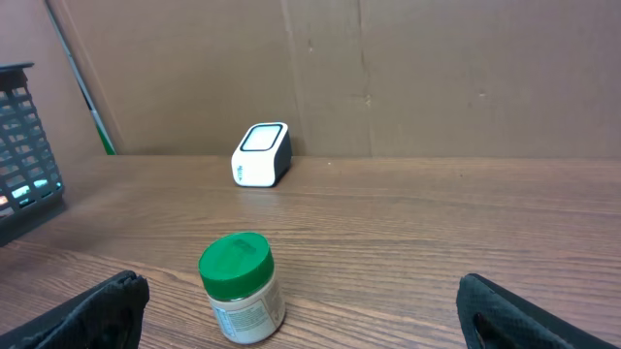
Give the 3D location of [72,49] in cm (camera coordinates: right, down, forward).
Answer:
(-65.5, -34.3, 86.6)

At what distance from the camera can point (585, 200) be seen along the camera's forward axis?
0.41 metres

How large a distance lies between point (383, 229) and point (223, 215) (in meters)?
0.26

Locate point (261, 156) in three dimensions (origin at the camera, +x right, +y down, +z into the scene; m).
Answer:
(-0.084, -0.030, 0.573)

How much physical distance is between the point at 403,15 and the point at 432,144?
23.3 centimetres

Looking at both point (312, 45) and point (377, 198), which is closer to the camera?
point (377, 198)

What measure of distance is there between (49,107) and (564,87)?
1193 millimetres

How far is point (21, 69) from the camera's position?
0.55 m

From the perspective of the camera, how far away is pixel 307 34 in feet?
1.94

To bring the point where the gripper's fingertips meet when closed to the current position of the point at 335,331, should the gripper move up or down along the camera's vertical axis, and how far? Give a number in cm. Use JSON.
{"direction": "down", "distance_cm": 11.3}

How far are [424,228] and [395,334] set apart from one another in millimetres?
165

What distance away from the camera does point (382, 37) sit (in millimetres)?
541

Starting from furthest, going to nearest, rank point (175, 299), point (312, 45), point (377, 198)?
point (312, 45)
point (377, 198)
point (175, 299)

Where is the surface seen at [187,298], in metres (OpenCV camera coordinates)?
(-0.138, 0.144, 0.361)

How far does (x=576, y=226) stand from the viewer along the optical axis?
0.37 meters

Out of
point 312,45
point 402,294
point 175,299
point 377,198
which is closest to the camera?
point 402,294

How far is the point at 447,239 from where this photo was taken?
1.253 feet

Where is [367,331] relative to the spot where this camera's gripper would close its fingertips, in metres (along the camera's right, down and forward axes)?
(0.055, 0.110, 0.192)

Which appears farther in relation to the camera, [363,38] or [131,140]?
[131,140]

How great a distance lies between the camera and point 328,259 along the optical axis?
1.260 ft

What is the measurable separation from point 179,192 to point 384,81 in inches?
17.80

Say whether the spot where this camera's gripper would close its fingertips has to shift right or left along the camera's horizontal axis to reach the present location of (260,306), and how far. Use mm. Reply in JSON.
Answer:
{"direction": "left", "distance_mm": 41}

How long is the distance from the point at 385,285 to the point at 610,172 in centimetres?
40.1

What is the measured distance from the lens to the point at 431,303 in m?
0.30

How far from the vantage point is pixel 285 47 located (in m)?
0.62

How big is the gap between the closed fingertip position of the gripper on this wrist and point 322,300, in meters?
0.25

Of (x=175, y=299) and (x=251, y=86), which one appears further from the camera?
(x=251, y=86)
